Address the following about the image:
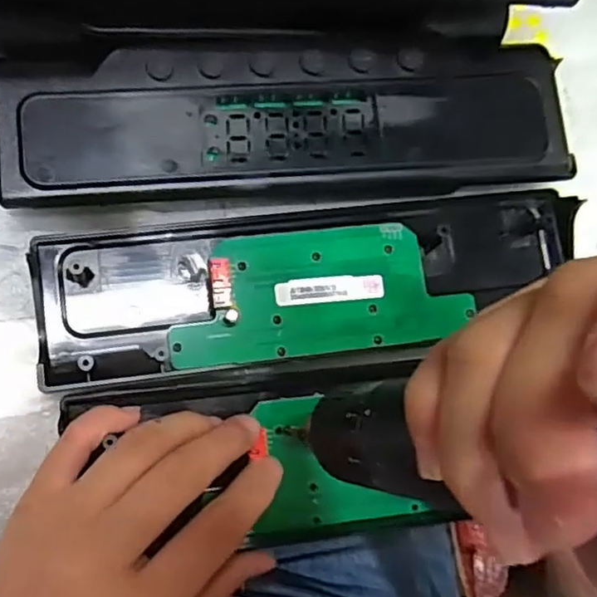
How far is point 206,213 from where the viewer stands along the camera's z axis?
0.28 metres

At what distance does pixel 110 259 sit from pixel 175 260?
1.13 inches

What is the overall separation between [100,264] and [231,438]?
3.76 inches

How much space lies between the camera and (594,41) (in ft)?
1.15

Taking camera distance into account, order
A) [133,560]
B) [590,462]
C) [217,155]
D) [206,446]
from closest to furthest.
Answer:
[590,462] → [133,560] → [206,446] → [217,155]

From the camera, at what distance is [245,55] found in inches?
10.31

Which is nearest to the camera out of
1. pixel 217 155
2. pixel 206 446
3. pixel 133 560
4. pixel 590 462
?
pixel 590 462

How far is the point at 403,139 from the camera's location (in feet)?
0.89

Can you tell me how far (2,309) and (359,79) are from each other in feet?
0.60

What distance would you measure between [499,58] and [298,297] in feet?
0.46

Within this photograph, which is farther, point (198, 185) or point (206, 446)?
point (198, 185)

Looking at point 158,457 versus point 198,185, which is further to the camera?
point 198,185

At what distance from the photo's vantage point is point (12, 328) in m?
0.24

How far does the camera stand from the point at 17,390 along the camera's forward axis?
0.24 meters

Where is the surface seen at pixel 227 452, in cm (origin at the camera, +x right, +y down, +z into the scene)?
(-2.9, 5.8, 22.4)

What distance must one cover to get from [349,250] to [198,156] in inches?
3.11

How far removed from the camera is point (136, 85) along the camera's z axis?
9.70 inches

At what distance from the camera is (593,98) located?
34.6 centimetres

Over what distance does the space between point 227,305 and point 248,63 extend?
10.3 centimetres

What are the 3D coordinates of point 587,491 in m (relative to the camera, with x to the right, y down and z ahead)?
(0.047, 0.033, 0.112)

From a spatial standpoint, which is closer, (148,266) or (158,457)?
(158,457)

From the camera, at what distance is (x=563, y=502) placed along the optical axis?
0.11m

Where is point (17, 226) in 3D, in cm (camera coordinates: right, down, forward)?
(-12.5, -3.2, 25.2)
